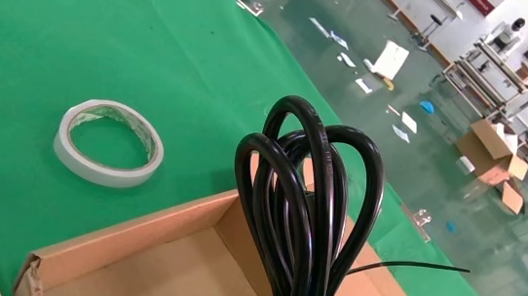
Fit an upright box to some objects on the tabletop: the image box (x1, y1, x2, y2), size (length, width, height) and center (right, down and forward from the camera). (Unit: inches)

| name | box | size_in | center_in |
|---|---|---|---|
| white tape roll | [54, 99, 164, 188] | [3.5, 3.4, 0.7] | [-5.3, -0.1, 13.7] |

